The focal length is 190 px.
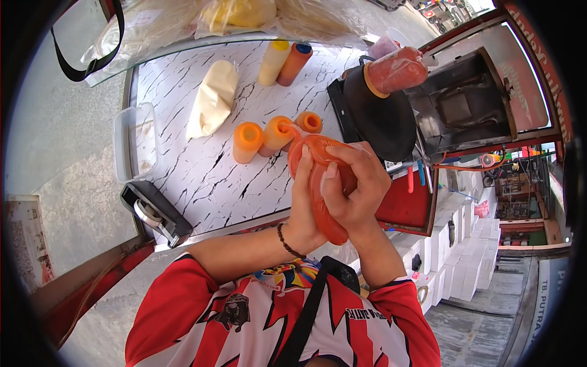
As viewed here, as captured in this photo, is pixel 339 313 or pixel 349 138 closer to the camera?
pixel 339 313

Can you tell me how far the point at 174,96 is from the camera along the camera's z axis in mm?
438

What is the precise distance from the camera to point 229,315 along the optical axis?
0.601 ft

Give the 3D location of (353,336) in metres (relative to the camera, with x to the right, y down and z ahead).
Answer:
(0.083, 0.200, 0.180)

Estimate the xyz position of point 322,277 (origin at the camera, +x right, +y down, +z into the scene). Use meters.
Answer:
(0.069, 0.205, 0.379)

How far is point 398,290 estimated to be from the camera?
287 millimetres

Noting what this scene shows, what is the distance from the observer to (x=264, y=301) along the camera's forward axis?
231mm

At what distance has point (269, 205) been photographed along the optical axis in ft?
1.719

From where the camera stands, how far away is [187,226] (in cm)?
43.5

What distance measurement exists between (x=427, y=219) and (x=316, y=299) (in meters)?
0.967

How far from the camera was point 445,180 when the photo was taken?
3103mm

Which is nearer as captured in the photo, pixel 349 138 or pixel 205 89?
pixel 205 89

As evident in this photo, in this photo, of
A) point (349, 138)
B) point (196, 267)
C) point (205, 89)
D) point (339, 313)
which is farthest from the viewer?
point (349, 138)

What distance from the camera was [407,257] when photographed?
171.3cm

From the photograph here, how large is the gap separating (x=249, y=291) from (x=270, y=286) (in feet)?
0.262

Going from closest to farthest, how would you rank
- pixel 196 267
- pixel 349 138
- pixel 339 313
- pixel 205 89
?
1. pixel 339 313
2. pixel 196 267
3. pixel 205 89
4. pixel 349 138

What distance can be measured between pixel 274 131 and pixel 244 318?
32.0 cm

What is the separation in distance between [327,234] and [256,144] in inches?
8.26

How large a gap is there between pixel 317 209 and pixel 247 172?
33.0 cm

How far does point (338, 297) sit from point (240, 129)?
345mm

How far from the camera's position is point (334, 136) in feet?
1.989

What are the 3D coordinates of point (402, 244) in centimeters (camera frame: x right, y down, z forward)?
(134.1, 71.5, 191.9)
